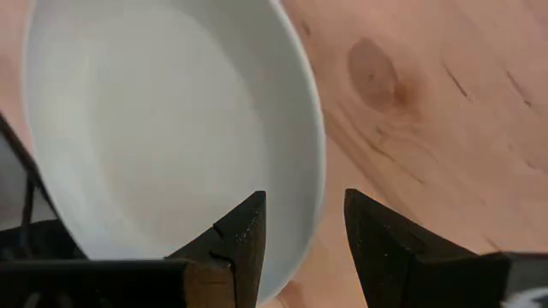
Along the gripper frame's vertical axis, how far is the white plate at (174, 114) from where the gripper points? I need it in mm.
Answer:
Go 21 mm up.
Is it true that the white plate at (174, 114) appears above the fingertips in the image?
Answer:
Yes.
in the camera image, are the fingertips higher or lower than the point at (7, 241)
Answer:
In the camera image, the fingertips appear higher than the point at (7, 241).
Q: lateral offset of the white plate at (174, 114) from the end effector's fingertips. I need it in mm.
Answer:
That's 71 mm left.
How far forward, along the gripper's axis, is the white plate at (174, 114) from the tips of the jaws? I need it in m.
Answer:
That'd be 0.061 m.
